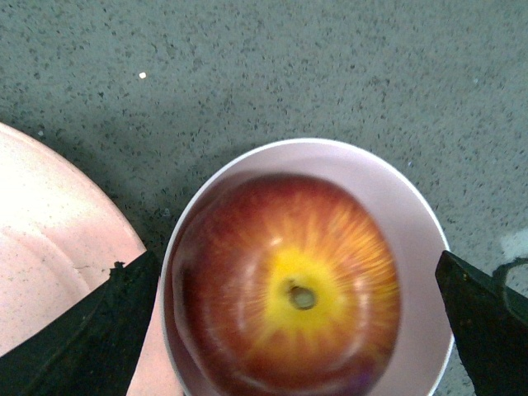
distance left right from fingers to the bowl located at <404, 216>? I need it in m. right: 0.047 m
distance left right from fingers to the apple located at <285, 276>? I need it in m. left: 0.004 m
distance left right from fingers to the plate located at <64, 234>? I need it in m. left: 0.094 m
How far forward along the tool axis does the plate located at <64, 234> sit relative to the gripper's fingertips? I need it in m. 0.034 m
